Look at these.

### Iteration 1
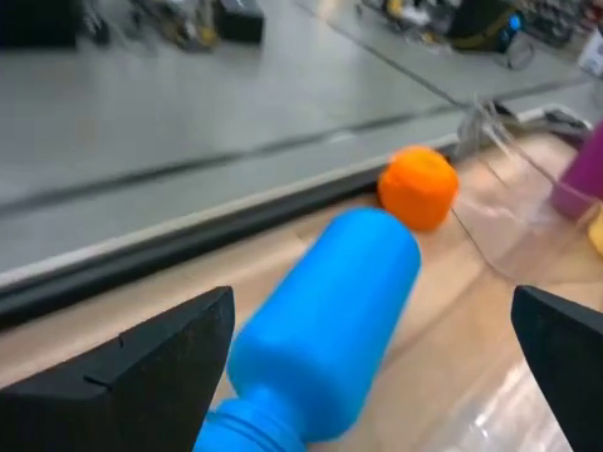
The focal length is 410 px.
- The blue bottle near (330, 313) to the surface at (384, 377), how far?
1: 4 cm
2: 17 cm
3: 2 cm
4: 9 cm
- 4
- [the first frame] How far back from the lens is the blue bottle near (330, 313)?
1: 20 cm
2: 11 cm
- 1
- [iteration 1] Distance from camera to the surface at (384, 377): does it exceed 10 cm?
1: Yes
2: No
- 1

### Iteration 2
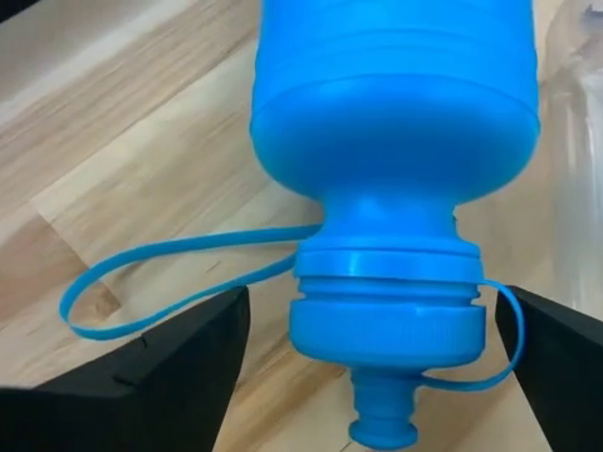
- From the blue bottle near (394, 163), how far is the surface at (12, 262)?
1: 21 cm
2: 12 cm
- 2
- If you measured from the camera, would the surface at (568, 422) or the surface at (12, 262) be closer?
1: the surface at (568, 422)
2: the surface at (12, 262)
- 1
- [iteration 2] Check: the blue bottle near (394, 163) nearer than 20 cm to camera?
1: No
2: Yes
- 2

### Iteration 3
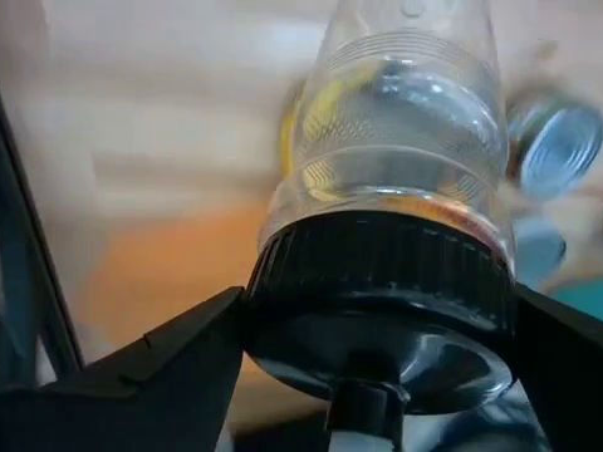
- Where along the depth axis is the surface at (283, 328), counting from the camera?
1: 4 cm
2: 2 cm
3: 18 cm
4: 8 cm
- 4
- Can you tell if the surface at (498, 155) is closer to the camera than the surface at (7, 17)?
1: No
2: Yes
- 2
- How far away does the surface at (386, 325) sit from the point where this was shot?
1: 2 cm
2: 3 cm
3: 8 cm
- 3
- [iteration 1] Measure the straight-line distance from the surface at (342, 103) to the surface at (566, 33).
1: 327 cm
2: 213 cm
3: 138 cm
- 1
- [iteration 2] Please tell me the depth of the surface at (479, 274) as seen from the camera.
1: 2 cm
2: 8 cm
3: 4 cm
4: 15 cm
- 2

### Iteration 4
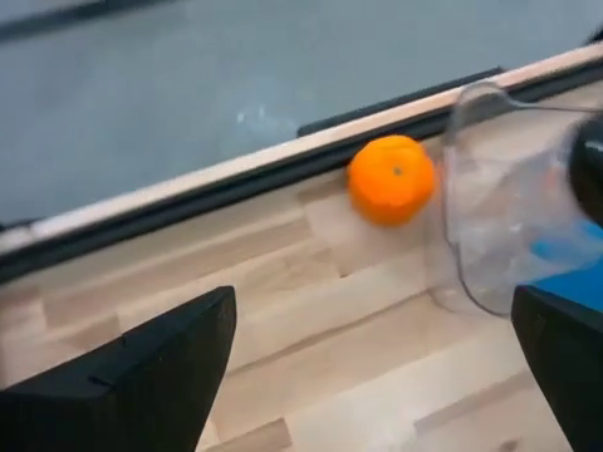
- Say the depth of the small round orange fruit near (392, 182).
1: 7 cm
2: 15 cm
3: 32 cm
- 3
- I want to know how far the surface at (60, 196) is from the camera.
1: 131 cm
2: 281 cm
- 1
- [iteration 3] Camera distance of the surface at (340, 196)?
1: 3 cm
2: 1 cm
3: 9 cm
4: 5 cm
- 3
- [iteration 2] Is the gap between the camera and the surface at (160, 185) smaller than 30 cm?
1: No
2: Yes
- 2

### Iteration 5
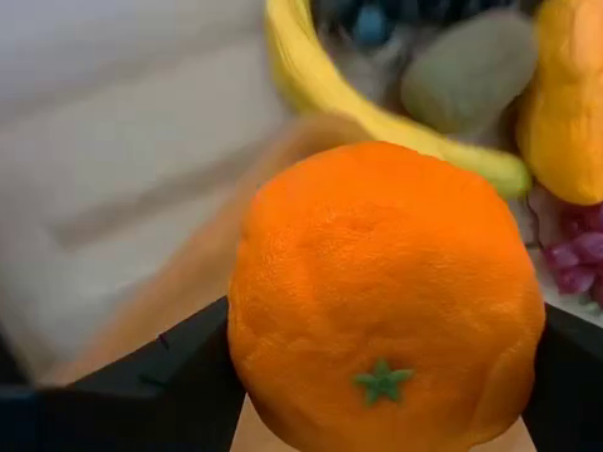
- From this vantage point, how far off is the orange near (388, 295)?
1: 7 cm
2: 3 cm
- 1
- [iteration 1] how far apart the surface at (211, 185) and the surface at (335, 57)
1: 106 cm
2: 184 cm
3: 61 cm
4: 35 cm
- 2
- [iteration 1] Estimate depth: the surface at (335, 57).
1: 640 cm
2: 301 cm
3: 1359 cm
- 2
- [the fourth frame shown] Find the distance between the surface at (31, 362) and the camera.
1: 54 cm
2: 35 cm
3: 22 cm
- 2
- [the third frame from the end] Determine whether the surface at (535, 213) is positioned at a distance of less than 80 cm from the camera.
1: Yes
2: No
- 1
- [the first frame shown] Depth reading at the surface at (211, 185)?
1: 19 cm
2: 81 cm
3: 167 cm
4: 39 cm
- 3
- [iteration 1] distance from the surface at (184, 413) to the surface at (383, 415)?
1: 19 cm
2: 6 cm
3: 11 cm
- 1
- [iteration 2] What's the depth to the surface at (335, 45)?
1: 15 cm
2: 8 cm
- 2
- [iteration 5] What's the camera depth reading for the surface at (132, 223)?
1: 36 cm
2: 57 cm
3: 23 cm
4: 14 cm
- 3
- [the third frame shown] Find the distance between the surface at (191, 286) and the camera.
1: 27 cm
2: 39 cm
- 2
